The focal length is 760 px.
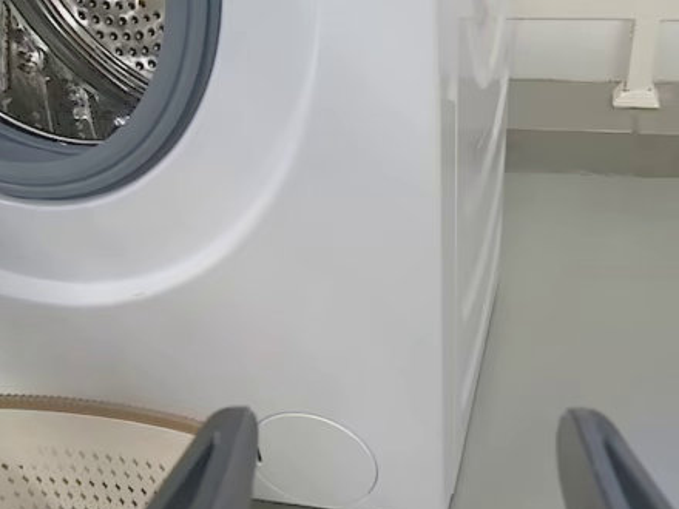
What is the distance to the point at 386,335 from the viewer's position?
491mm

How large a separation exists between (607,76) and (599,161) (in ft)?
0.650

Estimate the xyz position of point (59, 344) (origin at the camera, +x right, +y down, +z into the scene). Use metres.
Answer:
(-0.207, 0.066, 0.579)

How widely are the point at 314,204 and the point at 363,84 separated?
0.262ft

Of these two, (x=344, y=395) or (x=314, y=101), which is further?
(x=344, y=395)

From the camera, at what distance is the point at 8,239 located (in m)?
0.559

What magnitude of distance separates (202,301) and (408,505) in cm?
22.0

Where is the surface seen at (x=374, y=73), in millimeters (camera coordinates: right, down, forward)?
(18, -93, 403)

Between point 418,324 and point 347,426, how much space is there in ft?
0.367

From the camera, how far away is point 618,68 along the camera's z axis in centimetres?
125.1

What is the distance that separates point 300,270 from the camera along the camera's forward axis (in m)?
0.482

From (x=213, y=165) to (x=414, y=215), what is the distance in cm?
12.9

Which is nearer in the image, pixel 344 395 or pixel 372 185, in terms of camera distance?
pixel 372 185

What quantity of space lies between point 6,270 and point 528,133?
791 millimetres

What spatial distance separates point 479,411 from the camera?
2.351 ft

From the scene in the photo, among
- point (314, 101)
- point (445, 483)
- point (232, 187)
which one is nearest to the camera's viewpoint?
point (314, 101)

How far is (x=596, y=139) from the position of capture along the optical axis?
113.6 centimetres

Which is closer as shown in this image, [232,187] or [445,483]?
[232,187]

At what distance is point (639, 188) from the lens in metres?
1.088

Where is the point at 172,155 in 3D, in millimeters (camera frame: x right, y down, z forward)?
(-103, -61, 485)

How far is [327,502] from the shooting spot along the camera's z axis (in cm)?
59.9

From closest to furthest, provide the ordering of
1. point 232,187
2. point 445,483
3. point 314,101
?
point 314,101
point 232,187
point 445,483

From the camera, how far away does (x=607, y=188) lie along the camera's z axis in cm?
109.7
